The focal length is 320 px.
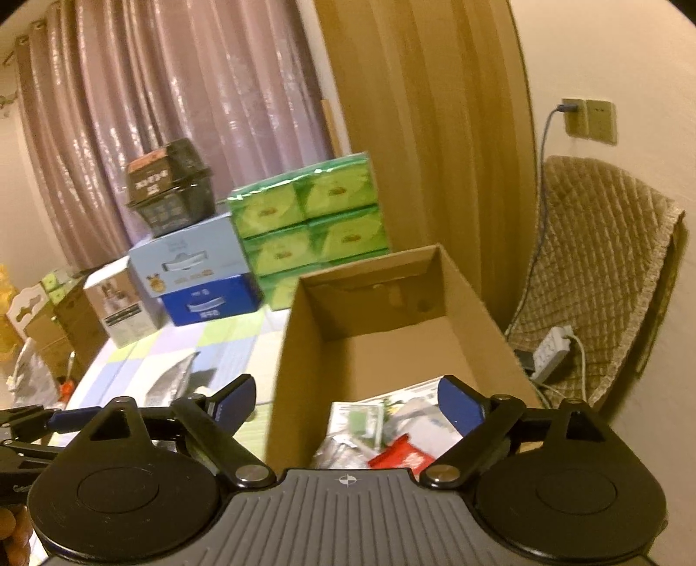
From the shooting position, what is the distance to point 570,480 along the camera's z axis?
0.046m

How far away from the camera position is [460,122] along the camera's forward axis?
2.182 feet

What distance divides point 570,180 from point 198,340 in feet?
2.848

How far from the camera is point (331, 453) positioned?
0.933 feet

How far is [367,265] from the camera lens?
0.457 meters

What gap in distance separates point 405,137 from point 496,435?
74.4cm

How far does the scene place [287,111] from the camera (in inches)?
50.62

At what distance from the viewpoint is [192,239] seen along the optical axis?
0.578 metres

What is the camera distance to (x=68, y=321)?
997mm

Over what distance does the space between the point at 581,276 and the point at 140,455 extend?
767mm

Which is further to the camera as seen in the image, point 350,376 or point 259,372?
point 259,372

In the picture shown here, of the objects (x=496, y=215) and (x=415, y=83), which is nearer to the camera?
(x=415, y=83)

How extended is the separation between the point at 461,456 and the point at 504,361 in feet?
0.769

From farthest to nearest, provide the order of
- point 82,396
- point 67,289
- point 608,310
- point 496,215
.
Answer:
point 67,289, point 496,215, point 82,396, point 608,310

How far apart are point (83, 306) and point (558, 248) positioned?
70.74 inches

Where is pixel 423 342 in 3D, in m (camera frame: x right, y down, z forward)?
(0.112, 0.061, 0.476)

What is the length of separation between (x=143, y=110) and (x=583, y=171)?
1752 millimetres

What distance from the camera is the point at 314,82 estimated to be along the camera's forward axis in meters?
1.226

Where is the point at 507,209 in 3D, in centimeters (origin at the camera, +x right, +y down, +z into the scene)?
(44.0, -25.2, 79.5)

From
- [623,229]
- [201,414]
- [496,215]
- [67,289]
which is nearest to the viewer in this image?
[201,414]

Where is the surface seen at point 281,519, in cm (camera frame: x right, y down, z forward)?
(-1.1, 3.6, 4.4)

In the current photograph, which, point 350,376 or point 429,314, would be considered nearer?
point 350,376

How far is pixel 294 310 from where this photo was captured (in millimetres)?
405
